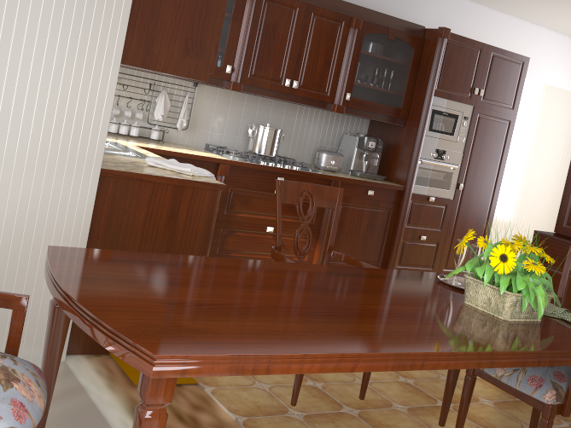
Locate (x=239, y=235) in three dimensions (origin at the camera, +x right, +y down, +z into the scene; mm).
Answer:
(-306, 143, 5063)

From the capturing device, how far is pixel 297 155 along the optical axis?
5.84 meters

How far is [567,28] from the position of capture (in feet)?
22.2

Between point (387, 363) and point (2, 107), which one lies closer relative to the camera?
point (387, 363)

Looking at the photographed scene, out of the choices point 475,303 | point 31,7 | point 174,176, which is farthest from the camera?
point 174,176

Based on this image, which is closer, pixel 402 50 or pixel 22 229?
pixel 22 229

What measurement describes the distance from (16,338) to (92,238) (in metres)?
1.52

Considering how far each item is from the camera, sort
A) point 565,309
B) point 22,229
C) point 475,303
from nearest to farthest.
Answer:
point 475,303
point 565,309
point 22,229

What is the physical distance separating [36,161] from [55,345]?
1054 mm

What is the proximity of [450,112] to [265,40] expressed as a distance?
1.68 meters

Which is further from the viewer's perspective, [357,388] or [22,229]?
[357,388]

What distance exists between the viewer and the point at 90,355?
335 centimetres

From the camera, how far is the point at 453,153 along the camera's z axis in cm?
592

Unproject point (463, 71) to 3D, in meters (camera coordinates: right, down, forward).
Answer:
(1.38, -1.11, 5.77)

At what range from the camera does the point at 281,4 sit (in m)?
4.97

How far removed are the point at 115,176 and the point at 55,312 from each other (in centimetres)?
137

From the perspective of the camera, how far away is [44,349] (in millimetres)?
1948

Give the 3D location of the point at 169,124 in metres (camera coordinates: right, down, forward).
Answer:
(-0.81, -0.62, 5.25)

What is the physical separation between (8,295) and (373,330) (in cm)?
83

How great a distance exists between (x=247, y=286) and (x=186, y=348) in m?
0.55

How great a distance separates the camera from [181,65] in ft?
10.7

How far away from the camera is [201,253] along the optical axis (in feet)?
11.5

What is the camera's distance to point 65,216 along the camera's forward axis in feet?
9.84
